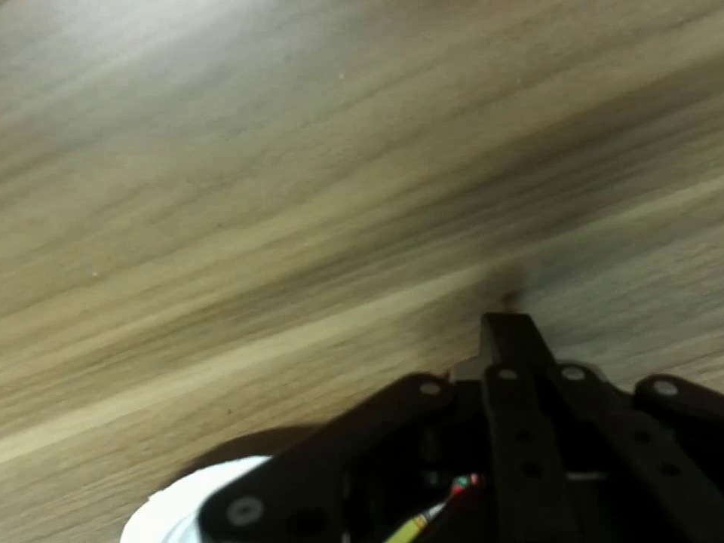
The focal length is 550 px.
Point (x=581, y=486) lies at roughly 9.1 cm from the camera.
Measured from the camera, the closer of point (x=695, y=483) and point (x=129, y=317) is point (x=695, y=483).
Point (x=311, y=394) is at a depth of 21.0 cm.
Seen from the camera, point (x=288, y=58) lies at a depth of 14.6 cm.
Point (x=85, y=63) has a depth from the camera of 15.6 cm.
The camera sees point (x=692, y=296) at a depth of 16.2 cm.
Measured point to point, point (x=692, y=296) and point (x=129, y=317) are 18.8 cm apart.
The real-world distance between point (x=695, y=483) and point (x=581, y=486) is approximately 1.8 cm.
